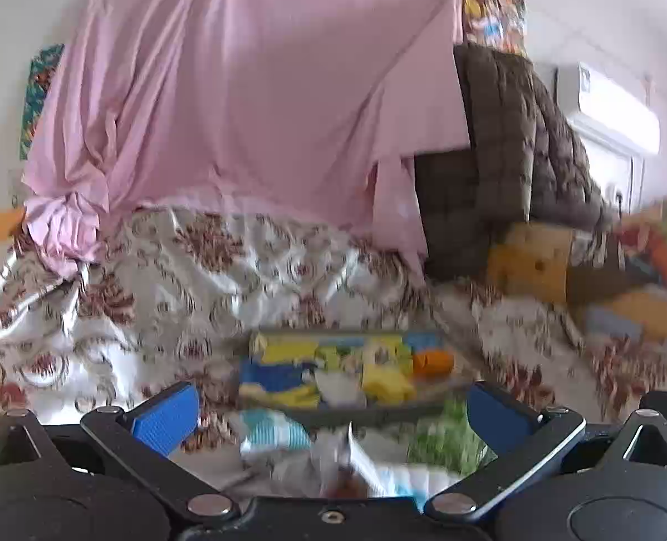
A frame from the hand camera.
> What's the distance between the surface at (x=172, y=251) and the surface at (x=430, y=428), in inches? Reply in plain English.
The 3D distance between the surface at (x=172, y=251) and the surface at (x=430, y=428) comes to 23.7 in.
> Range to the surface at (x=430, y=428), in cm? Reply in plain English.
The estimated depth of the surface at (x=430, y=428) from the camera is 44.1 cm.
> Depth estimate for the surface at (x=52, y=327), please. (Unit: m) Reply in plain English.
From the lens, the surface at (x=52, y=327) is about 0.443 m away.
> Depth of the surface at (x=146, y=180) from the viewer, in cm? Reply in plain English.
The distance from the camera to the surface at (x=146, y=180) is 105.7 cm.
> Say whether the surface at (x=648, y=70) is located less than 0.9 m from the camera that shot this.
no
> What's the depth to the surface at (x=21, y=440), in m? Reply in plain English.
The surface at (x=21, y=440) lies at roughly 0.071 m from the camera.
